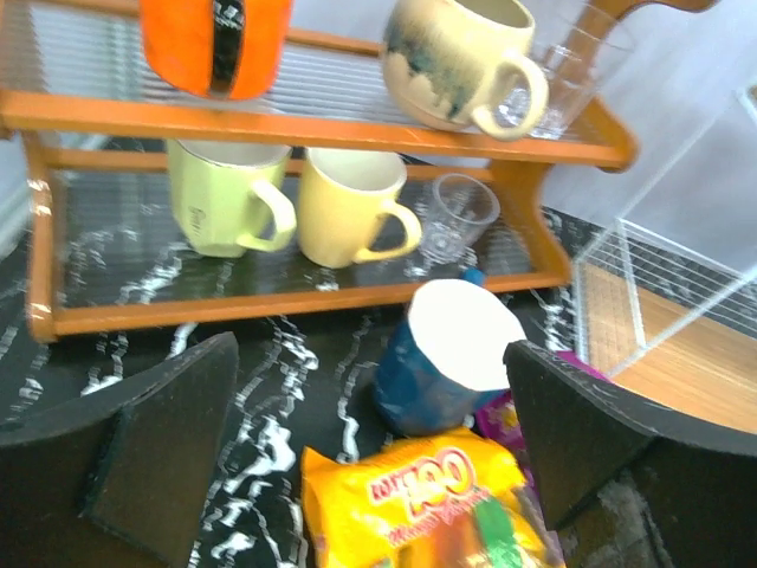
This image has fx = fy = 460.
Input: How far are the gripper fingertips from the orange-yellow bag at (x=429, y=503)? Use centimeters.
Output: approx. 17.6 centimeters
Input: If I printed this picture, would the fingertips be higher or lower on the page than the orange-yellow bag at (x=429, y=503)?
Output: higher
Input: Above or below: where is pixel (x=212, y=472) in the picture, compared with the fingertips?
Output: below
